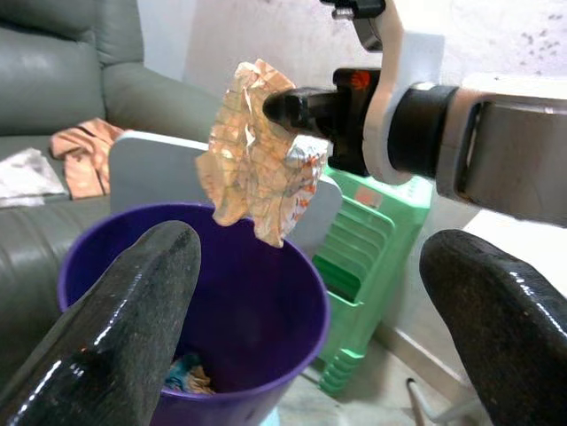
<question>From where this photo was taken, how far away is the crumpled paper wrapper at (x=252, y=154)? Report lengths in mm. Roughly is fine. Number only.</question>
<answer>275</answer>
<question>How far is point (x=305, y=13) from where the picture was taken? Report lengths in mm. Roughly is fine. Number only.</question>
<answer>1133</answer>
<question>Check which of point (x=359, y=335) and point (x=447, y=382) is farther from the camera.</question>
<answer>point (x=447, y=382)</answer>
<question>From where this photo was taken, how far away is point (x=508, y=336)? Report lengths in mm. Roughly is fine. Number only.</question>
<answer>68</answer>
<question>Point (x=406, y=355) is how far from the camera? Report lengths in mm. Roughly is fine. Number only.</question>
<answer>1142</answer>
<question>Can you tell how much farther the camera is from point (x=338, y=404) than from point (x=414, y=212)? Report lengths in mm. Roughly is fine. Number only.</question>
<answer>179</answer>
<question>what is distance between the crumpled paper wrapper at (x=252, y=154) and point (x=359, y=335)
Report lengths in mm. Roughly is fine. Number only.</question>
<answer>716</answer>
